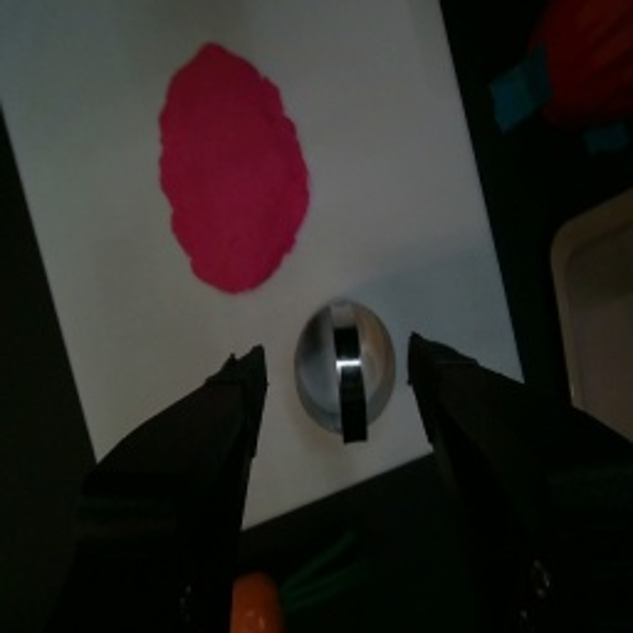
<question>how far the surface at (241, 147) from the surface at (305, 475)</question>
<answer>The real-world distance between the surface at (241, 147) and the surface at (305, 475) is approximately 6.4 in.</answer>
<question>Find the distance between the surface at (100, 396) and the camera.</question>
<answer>From where the picture was taken, the surface at (100, 396) is about 9.7 in away.</answer>
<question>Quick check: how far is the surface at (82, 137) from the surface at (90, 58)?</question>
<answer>The straight-line distance between the surface at (82, 137) and the surface at (90, 58) is 1.4 in.</answer>
